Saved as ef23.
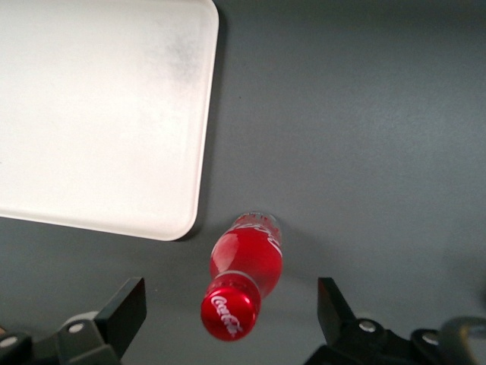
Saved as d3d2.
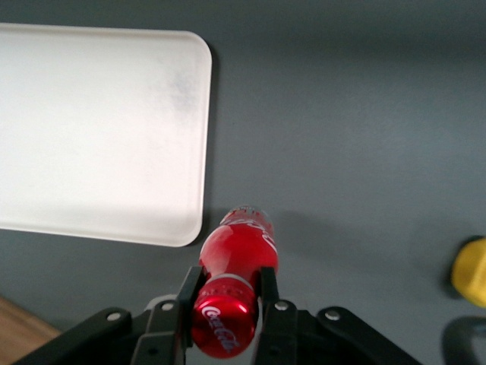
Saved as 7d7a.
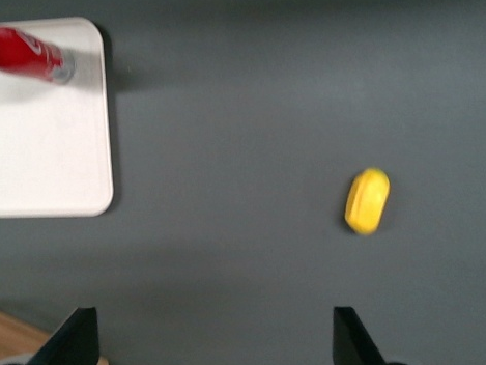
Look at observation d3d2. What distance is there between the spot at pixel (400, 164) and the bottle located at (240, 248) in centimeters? As the crow flies, the spot at pixel (400, 164) to the bottle located at (240, 248) is 28.5cm.
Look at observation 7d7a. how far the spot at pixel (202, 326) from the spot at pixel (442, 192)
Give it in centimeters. The vector from the spot at pixel (202, 326) to the spot at pixel (442, 192) has a length of 38.2cm.
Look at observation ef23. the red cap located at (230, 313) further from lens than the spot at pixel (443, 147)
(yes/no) no
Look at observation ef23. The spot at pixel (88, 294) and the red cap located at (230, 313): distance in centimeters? A straight line from the spot at pixel (88, 294) to the red cap located at (230, 313) would be 27.6cm long.
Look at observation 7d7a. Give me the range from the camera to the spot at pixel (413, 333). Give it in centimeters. The range from the camera to the spot at pixel (413, 333) is 56.3cm.
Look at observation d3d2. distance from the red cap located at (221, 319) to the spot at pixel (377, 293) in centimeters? A straight line from the red cap located at (221, 319) to the spot at pixel (377, 293) would be 33.2cm long.
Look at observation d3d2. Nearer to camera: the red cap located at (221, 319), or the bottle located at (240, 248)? The red cap located at (221, 319) and the bottle located at (240, 248) differ in depth, and the closer of them is the red cap.
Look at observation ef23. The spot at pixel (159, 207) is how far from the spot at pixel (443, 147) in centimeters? The distance from the spot at pixel (443, 147) to the spot at pixel (159, 207) is 31.1cm.
